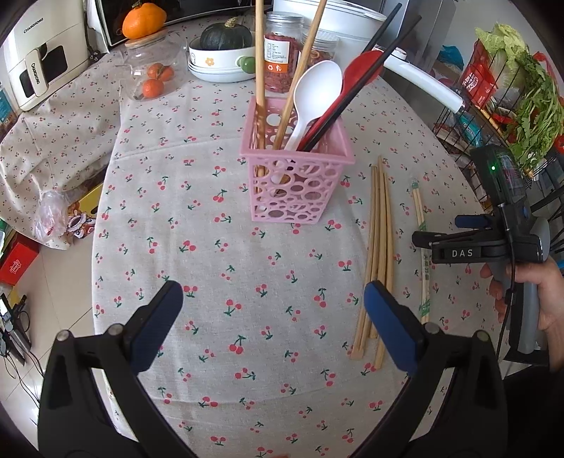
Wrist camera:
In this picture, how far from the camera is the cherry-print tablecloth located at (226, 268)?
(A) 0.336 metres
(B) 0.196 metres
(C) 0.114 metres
B
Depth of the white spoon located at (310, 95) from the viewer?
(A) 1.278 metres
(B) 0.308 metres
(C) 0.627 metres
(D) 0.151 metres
D
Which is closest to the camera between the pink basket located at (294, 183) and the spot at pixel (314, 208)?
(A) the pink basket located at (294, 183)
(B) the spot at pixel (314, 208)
A
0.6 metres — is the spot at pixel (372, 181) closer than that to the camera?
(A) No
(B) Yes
B
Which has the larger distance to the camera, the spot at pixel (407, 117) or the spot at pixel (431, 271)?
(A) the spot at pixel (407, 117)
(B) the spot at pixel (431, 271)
A
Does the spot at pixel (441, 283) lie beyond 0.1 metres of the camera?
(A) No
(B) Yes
B
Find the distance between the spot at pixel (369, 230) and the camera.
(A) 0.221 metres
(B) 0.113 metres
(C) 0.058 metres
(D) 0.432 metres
A
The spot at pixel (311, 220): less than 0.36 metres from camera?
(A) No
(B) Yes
B
